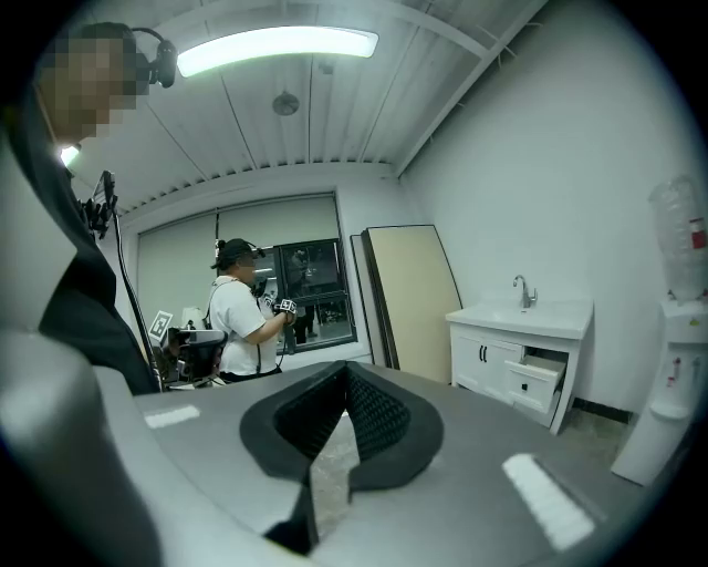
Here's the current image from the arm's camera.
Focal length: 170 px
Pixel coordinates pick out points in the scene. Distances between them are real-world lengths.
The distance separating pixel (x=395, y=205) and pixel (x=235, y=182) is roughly 239.4 cm.
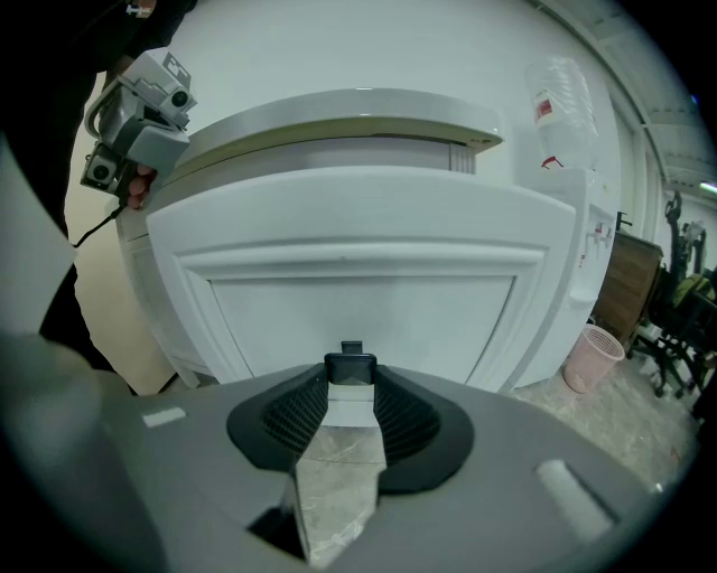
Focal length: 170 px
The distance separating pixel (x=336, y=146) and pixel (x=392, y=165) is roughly 9.0 cm.
